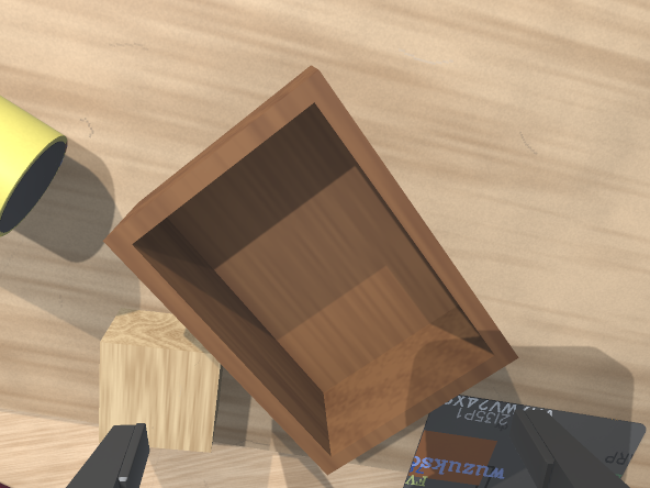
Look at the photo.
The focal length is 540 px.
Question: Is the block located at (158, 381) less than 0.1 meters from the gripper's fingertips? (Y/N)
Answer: Y

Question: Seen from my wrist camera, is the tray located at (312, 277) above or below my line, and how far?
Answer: up: 0.002 meters

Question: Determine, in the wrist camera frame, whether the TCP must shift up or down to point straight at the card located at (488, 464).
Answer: down

